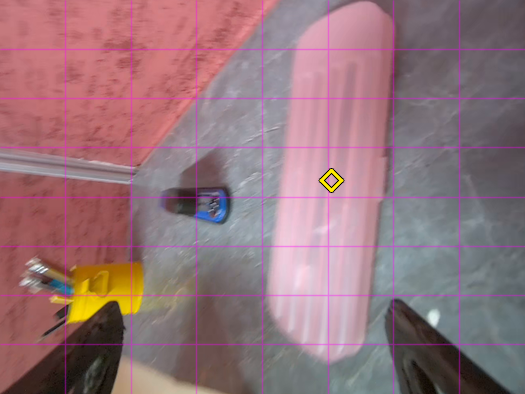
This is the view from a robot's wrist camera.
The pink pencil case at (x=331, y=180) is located 4.6 inches from the end effector's fingertips.
